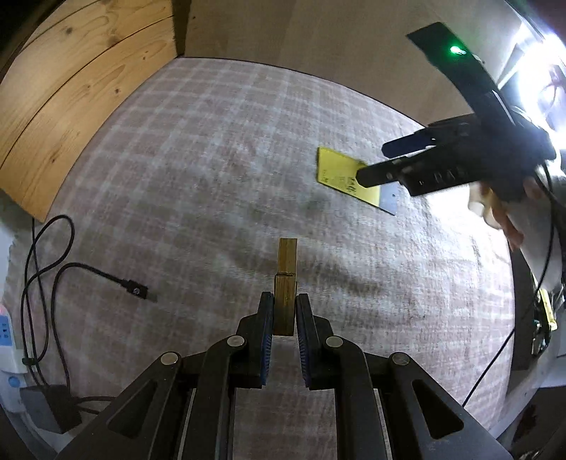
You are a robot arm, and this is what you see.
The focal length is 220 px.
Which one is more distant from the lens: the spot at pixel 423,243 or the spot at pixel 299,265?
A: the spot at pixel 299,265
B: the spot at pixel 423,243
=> B
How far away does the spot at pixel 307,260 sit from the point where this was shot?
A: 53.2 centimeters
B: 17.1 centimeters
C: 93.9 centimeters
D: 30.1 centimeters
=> B
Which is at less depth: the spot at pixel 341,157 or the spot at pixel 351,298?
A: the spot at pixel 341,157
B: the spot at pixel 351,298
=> B
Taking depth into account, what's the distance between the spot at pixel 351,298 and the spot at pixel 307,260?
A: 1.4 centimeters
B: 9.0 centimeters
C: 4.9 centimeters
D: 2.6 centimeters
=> C
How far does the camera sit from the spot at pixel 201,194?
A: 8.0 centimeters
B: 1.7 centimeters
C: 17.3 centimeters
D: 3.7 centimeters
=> C
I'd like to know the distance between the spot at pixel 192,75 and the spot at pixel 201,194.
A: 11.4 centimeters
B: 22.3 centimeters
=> B
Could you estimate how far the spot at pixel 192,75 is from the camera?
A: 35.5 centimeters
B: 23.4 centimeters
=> B
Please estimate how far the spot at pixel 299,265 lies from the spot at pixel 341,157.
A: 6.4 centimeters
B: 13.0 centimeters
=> B
